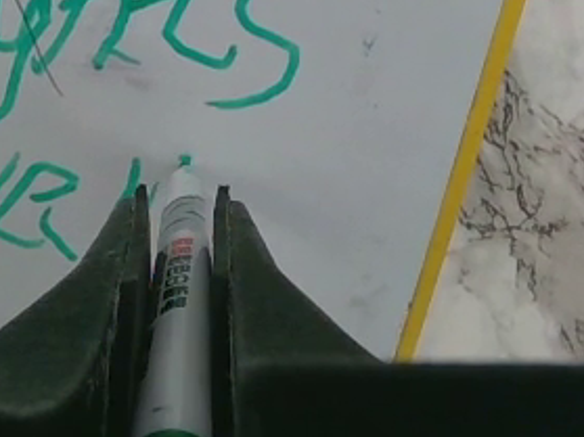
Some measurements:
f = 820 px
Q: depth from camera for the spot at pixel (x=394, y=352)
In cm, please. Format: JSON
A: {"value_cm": 26.1}
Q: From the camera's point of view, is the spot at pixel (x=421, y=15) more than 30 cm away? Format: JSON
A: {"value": false}
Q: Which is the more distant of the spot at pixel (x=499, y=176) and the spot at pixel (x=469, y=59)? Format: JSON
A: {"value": "spot at pixel (x=499, y=176)"}
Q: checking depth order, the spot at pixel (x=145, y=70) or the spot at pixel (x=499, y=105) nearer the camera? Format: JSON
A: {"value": "spot at pixel (x=145, y=70)"}
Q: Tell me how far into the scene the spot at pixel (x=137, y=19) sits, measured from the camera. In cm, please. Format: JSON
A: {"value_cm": 18.5}
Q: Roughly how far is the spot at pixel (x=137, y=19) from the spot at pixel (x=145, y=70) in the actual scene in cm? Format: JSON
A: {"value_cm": 1.3}
